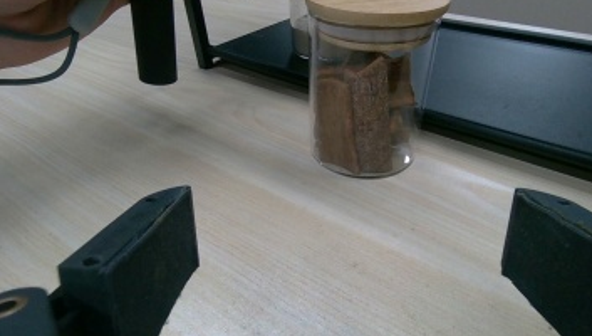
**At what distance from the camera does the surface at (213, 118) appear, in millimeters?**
261 mm

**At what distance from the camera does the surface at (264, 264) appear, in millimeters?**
157 mm

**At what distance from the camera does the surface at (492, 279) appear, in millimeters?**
146 mm

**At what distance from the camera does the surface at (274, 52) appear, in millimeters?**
332 mm

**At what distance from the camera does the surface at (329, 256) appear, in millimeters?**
160 mm

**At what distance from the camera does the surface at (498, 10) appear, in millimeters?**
1407 mm

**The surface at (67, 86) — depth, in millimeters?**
313 mm

